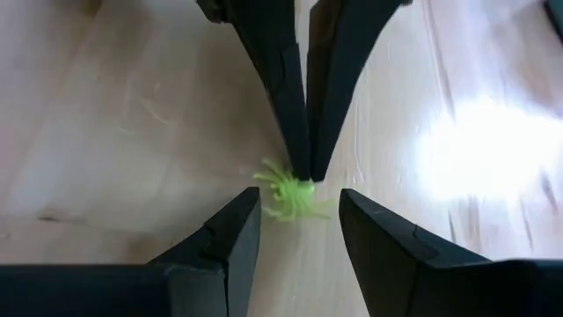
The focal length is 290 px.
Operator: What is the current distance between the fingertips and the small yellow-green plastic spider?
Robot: 1.1 centimeters.
